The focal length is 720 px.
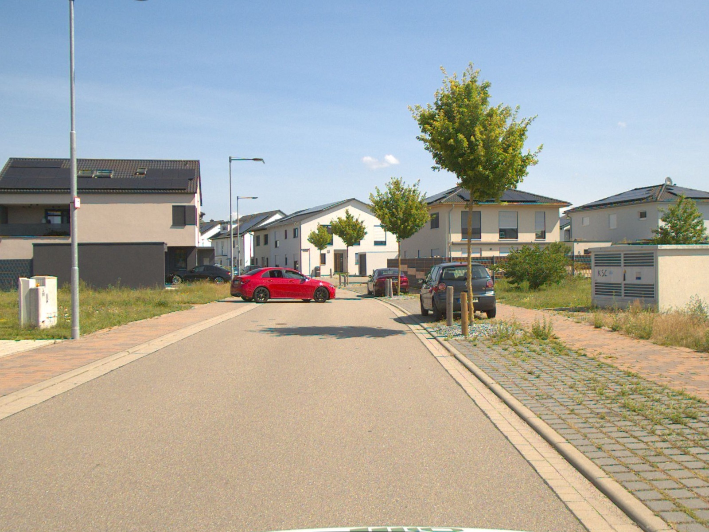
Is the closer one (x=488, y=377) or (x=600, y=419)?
(x=600, y=419)

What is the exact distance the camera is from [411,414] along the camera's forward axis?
24.3 feet

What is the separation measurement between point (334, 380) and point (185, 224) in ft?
145

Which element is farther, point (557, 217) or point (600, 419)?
point (557, 217)

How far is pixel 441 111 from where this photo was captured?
14.9 metres

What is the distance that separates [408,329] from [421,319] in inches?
109

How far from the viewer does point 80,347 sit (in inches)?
499

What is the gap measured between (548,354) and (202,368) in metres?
5.37

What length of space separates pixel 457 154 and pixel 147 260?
37280 mm

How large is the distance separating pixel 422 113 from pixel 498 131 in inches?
71.3

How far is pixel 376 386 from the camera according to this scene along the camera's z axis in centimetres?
888

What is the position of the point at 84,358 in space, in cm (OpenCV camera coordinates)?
(-421, 137, 1126)

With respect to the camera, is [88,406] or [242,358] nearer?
[88,406]

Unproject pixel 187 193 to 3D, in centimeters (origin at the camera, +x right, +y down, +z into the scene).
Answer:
(-1200, -496, 5152)

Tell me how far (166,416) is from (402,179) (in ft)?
95.3

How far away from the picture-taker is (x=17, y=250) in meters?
49.7

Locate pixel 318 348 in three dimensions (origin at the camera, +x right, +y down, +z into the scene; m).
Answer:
(-0.66, 1.44, 13.06)

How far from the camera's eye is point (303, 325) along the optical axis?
17.7 meters

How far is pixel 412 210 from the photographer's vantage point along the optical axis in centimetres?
3394

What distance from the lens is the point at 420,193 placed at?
35295 millimetres

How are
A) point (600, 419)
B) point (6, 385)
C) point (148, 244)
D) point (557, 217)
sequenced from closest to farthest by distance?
point (600, 419), point (6, 385), point (148, 244), point (557, 217)

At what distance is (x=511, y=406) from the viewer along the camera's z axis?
25.3 feet

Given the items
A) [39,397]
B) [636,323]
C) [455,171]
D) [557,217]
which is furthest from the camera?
[557,217]
